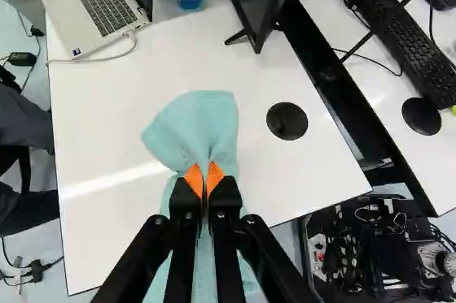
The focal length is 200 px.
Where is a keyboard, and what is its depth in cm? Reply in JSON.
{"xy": [399, 39], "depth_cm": 44.7}
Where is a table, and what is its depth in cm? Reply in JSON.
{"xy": [113, 120], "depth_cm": 43.5}
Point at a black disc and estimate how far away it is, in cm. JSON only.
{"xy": [288, 120], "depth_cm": 42.5}
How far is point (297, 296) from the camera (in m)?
0.08
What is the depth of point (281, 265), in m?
0.10
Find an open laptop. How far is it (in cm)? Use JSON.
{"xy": [102, 3], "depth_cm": 53.1}
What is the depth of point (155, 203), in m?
0.38
